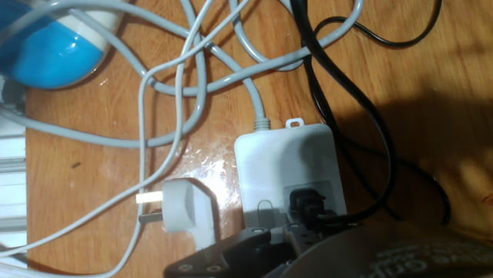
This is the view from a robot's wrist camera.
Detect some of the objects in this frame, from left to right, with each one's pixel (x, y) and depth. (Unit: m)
- blue and white object: [58, 50], 0.251 m
- white power plug: [186, 208], 0.234 m
- gray cable: [240, 34], 0.268 m
- black cable: [319, 98], 0.268 m

